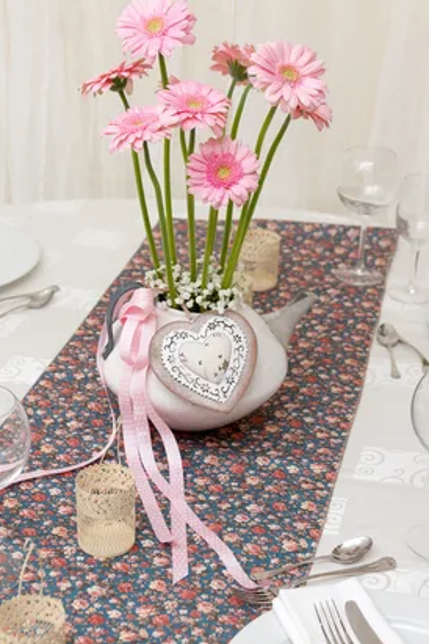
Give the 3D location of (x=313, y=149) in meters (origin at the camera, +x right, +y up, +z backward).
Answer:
(0.26, 0.46, -3.07)

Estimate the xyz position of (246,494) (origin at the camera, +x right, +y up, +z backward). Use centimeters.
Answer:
(4, -20, -131)

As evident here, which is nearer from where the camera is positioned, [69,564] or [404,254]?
[69,564]

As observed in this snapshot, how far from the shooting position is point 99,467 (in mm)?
1262

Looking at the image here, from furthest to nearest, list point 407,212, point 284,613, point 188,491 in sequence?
1. point 407,212
2. point 188,491
3. point 284,613

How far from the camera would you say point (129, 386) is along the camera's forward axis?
1385 millimetres

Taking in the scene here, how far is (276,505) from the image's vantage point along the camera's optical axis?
1292 mm

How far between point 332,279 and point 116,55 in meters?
1.45

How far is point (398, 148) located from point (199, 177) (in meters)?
1.73

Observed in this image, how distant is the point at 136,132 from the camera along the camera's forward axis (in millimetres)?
1294

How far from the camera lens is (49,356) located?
1625 millimetres

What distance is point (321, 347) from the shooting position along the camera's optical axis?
5.56 feet

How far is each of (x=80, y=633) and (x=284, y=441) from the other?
444 millimetres

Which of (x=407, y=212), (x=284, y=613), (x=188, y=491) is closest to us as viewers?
(x=284, y=613)

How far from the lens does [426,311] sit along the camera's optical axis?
1775 millimetres

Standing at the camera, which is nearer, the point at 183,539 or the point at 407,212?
the point at 183,539

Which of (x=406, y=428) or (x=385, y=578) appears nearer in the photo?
(x=385, y=578)

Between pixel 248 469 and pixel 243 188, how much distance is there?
13.0 inches

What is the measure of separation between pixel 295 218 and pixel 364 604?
1.17 metres

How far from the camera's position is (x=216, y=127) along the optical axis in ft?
4.32

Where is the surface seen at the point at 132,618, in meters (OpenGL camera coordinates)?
(-0.08, -0.29, -1.10)

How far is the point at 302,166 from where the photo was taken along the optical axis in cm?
306

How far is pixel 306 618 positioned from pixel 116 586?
0.20 meters
